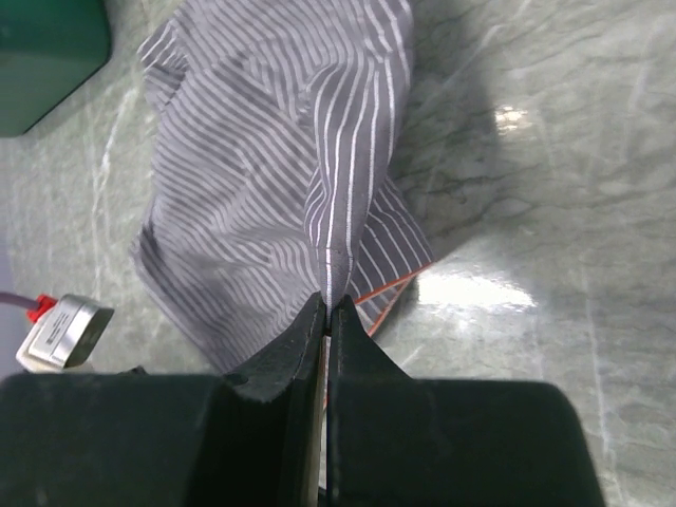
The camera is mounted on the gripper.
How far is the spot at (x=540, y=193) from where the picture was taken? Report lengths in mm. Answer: approximately 174 mm
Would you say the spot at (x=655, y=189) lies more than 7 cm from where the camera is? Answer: yes
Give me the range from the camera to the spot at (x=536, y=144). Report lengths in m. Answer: approximately 0.172 m
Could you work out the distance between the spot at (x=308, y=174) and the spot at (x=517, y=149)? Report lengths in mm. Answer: approximately 109 mm
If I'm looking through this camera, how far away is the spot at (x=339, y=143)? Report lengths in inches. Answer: approximately 6.7 in
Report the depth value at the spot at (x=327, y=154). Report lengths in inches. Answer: approximately 6.8 in
